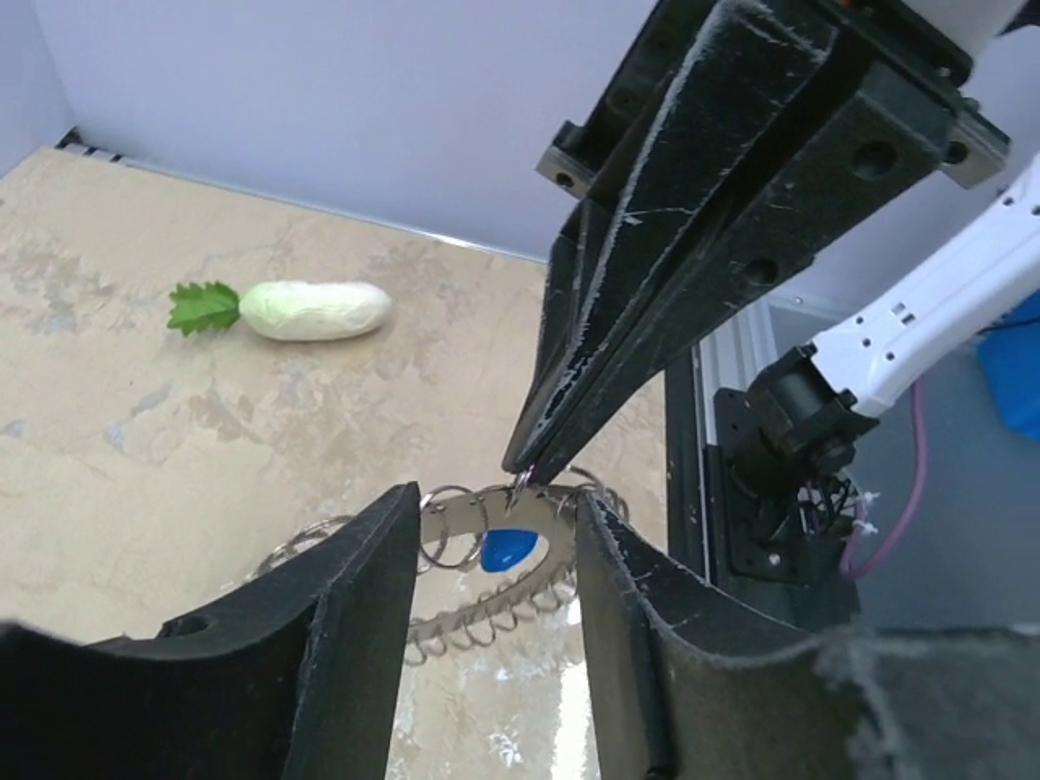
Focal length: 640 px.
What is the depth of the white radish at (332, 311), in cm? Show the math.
Physical size ≈ 12.7 cm
Edge pixels: (239, 311), (389, 311)
Size in the image = 389 − 239 = 150 px
Depth = focal length × physical size / size in the image = 640 × 12.7 / 150 = 54.2 cm
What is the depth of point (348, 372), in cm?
57.3
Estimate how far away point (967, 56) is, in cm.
12.3
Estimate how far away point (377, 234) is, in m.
0.699
